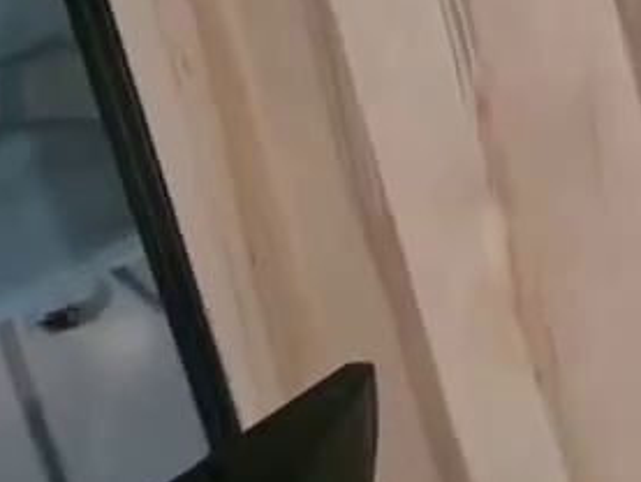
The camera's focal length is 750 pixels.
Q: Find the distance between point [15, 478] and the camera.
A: 166.9cm
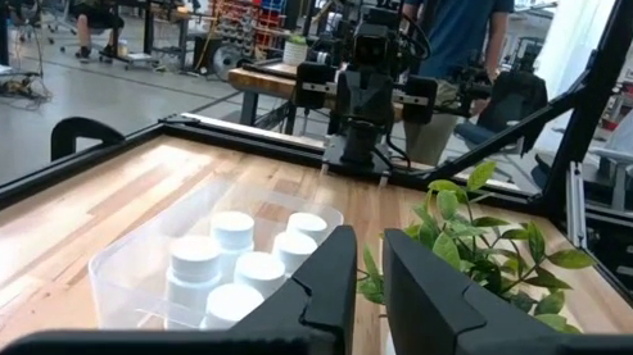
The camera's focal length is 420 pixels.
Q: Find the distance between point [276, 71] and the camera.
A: 192.8cm
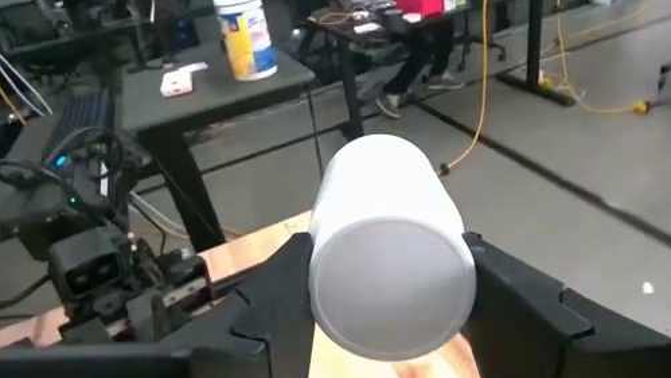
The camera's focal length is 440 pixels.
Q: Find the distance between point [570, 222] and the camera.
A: 211.7cm
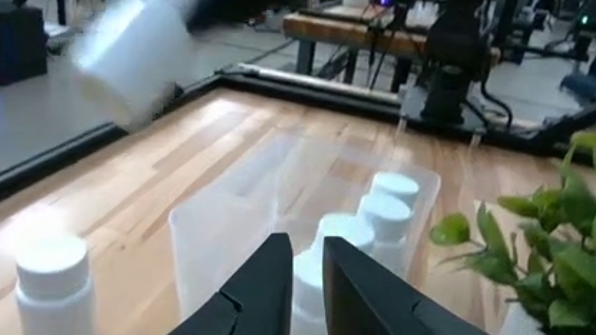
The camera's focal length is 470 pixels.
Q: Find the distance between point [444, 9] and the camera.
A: 65.9cm
